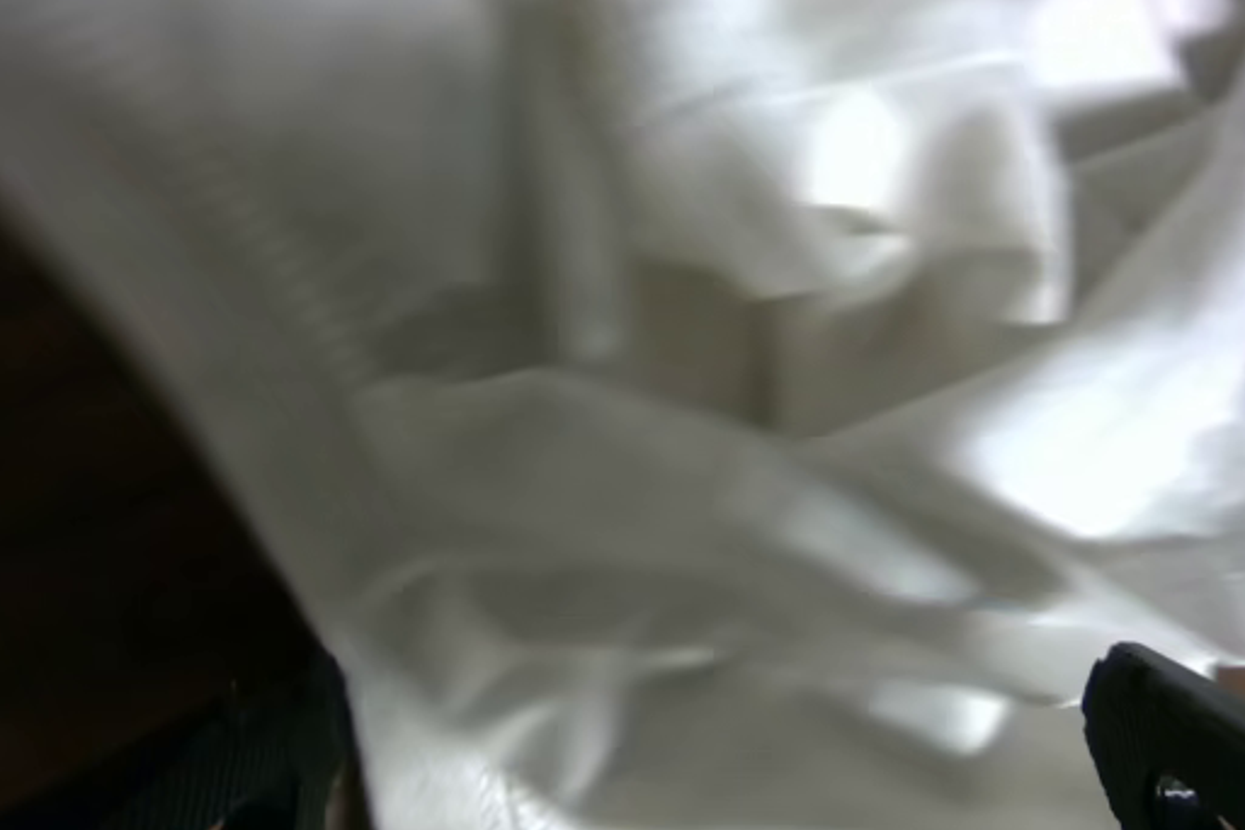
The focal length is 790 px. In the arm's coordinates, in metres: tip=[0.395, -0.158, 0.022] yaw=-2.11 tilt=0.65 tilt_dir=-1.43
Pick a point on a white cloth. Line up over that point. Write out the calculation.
White cloth: pixel (731, 319)
Spot straight below the gripper: (613, 615)
Offset right in the image ≈ 0.021 m
Offset up in the image ≈ 0.046 m
Image right, in the arm's axes = (cos(yaw), sin(yaw)) = (cos(-2.11), sin(-2.11)) = (-0.513, -0.858)
Image up, in the arm's axes = (-sin(yaw), cos(yaw)) = (0.858, -0.513)
Move = offset right × image right + offset up × image up = 0.021 × (-0.513, -0.858) + 0.046 × (0.858, -0.513) = (0.029, -0.042) m
Goal = tip + move = (0.395, -0.158) + (0.029, -0.042) = (0.424, -0.200) m
Distance to move = √(0.029² + (-0.042)²) = 0.051 m
Already lined up (within 0.02 m)? 0.051 ≥ 0.02, so no
